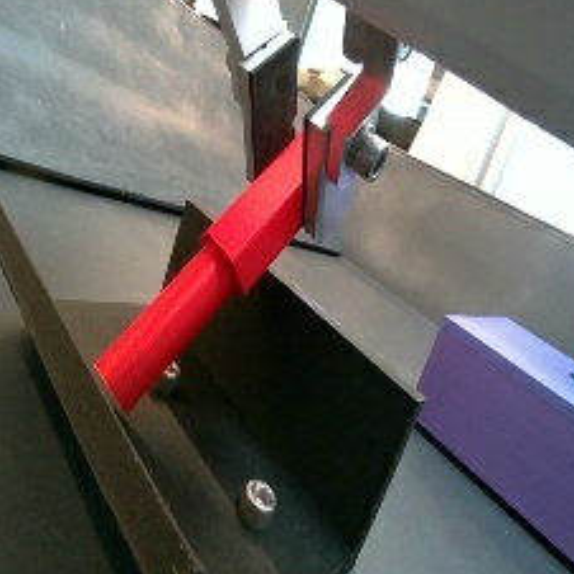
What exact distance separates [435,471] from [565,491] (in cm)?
5.8

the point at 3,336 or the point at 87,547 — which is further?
the point at 3,336

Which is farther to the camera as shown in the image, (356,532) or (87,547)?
(356,532)

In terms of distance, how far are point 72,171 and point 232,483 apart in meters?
0.239

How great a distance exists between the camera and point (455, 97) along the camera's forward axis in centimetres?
59.4

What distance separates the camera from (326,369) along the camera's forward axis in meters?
0.132

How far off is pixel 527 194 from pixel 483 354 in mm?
418

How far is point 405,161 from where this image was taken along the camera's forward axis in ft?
1.855

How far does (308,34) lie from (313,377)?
3.016m

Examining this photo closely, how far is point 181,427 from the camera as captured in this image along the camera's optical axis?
0.130 metres

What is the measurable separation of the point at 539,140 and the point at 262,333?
1.848 ft

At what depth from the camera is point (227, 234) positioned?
0.130m

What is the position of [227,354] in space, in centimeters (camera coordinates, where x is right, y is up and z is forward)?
(-2.4, -2.0, 15.9)

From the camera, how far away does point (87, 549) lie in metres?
0.093

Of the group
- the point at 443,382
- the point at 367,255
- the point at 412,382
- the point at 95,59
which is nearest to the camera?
the point at 443,382

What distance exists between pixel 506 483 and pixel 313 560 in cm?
14.4

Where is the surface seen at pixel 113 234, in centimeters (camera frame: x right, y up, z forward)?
(-11.3, 2.5, 25.3)

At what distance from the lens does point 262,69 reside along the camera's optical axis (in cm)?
12.6

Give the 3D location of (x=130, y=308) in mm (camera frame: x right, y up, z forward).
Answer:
(-69, -7, 174)

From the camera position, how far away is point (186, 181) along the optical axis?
1.226ft

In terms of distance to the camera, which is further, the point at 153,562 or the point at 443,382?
the point at 443,382

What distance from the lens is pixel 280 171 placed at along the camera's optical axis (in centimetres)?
14.2

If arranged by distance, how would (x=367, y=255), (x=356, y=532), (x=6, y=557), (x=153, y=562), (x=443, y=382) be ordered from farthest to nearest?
(x=367, y=255) > (x=443, y=382) > (x=356, y=532) > (x=6, y=557) > (x=153, y=562)
